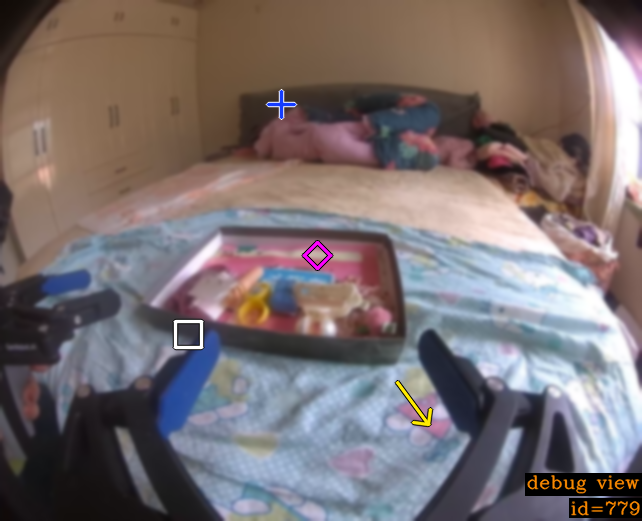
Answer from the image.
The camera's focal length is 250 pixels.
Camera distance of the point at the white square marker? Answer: I'd say 24.2 cm.
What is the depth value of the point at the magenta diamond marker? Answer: It's 39.9 cm away.
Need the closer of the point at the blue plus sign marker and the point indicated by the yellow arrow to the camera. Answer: The point indicated by the yellow arrow is in front.
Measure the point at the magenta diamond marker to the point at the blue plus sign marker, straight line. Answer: 204.9 cm or so.
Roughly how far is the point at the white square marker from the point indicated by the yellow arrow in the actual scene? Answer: Looks like 25.7 cm.
